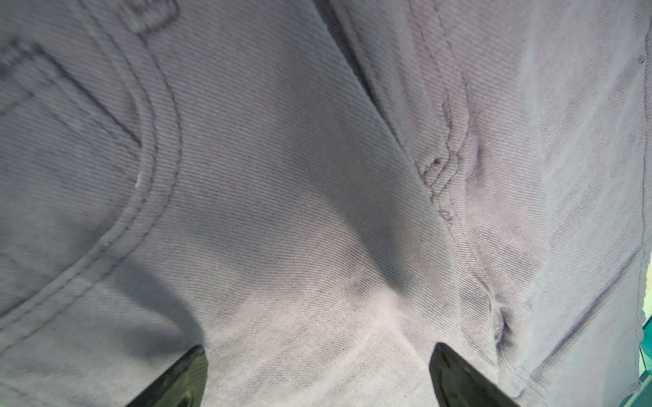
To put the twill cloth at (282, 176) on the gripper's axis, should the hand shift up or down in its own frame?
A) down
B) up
B

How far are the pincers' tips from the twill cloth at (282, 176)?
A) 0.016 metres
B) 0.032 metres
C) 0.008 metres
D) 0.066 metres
D

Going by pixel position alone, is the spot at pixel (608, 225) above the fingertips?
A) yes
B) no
A

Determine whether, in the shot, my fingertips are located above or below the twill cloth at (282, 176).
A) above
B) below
B

